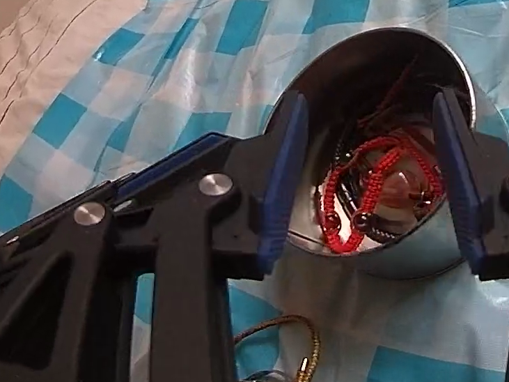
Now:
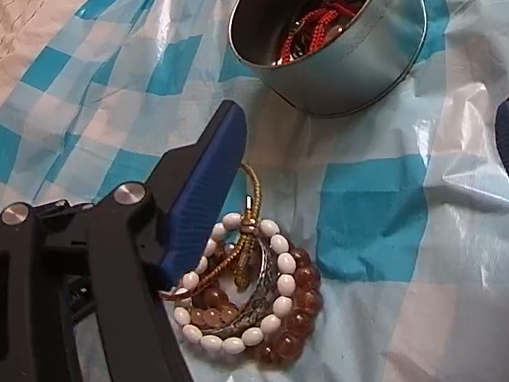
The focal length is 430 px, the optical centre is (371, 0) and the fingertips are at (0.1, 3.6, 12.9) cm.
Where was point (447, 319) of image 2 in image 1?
out of view
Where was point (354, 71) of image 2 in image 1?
[421, 242]
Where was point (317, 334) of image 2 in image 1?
out of view
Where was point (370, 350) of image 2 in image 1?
out of view
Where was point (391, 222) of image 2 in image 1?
out of view
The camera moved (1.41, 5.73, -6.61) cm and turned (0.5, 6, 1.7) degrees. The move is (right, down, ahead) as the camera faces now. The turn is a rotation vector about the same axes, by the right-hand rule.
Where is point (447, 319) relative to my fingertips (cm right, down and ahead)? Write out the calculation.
Match in image 1: out of view, so can't triangulate
Depth ≈ 11.0 cm
Right of the camera ≈ 2.5 cm
Down from the camera ≈ 10.4 cm
Offset = (right, down, depth) − fingertips = (2.5, 10.4, 11.0) − (0.1, 3.6, 12.9) = (2.4, 6.8, -1.9) cm
Between the fingers? no
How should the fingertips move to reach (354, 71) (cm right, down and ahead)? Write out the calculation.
Match in image 1: (421, 242)
Lens distortion: too large to triangulate
Depth ≈ 19.6 cm
Right of the camera = (x − centre x) × depth ÷ focal length = (354 − 371) × 19.6 ÷ 430 = -0.8 cm
Down from the camera = (y − centre y) × depth ÷ focal length = (71 − 0) × 19.6 ÷ 430 = 3.2 cm
Offset = (right, down, depth) − fingertips = (-0.8, 3.2, 19.6) − (0.1, 3.6, 12.9) = (-0.9, -0.4, 6.7) cm
Between the fingers? no
